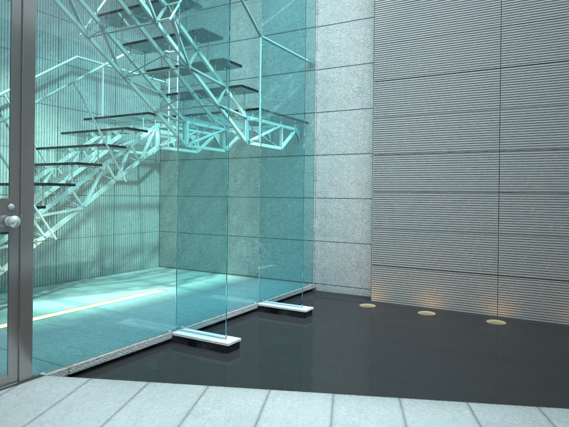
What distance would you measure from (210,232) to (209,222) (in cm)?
6

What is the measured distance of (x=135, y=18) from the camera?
2.71 meters

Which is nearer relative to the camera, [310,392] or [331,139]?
[310,392]

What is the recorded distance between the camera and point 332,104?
4.57 m

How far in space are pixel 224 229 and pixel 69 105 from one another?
105 centimetres

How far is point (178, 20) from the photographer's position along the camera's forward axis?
9.87 feet

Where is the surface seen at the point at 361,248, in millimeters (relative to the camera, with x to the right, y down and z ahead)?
(691, 465, 4422)

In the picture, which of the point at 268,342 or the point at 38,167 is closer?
the point at 38,167

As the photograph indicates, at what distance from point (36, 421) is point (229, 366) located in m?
0.98

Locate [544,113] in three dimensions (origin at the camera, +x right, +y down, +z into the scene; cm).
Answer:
(187, -59, 354)

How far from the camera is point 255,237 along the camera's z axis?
3786 mm

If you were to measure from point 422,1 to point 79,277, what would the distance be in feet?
10.8

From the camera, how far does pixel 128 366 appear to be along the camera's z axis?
2544 millimetres

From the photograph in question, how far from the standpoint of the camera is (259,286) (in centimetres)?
383

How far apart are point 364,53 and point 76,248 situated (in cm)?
307

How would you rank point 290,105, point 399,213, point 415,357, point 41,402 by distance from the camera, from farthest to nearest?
point 399,213 > point 290,105 > point 415,357 > point 41,402

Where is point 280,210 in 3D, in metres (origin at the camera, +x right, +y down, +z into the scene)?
(-0.03, 0.11, 3.74)

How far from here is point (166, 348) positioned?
283cm

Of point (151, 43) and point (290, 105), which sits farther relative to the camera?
point (290, 105)

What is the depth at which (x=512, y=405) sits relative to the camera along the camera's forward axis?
212cm

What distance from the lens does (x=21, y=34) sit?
2.15 m

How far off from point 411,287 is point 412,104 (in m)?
1.49

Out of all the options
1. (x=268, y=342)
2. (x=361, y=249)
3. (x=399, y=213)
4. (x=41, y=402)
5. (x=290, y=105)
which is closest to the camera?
(x=41, y=402)
